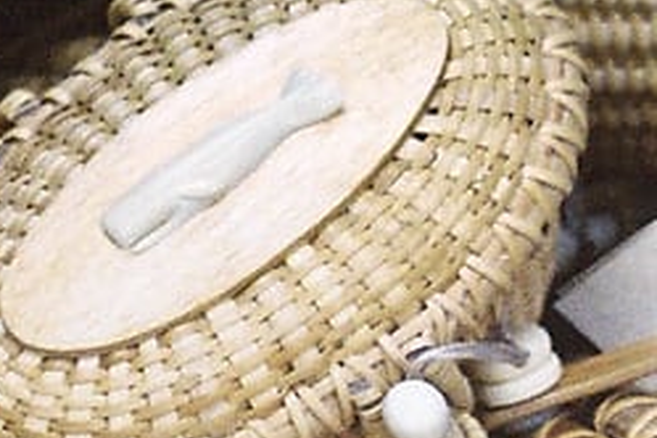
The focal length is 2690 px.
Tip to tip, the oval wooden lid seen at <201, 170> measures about 4.6 in.
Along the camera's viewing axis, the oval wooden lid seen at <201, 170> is 23.1 in out.
